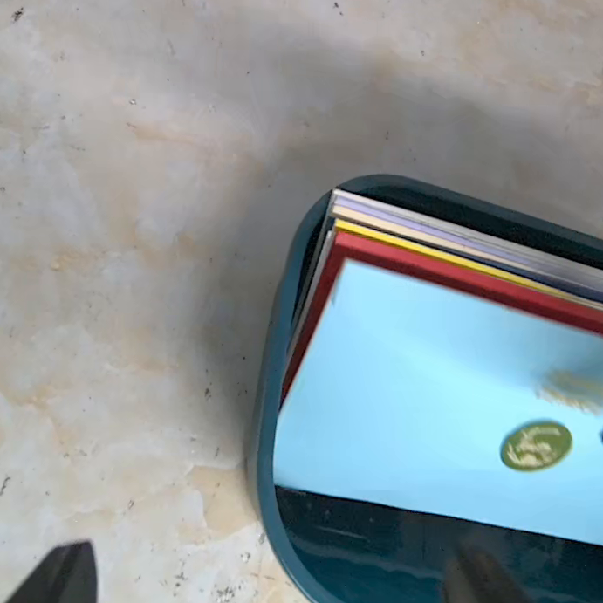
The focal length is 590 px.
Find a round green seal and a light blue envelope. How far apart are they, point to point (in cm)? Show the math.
Round green seal: at (536, 447), depth ≈ 22.8 cm
Light blue envelope: at (425, 378), depth ≈ 20.5 cm
Gap across the image ≈ 5.8 cm
Depth gap = 22.8 − 20.5 = 2.3 cm
Straight-line distance = √(gap across the image² + depth gap²) = √(5.8² + 2.3²) = 6.2 cm
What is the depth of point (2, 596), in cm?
22.5
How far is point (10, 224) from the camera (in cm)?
26.9
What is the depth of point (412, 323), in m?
0.194
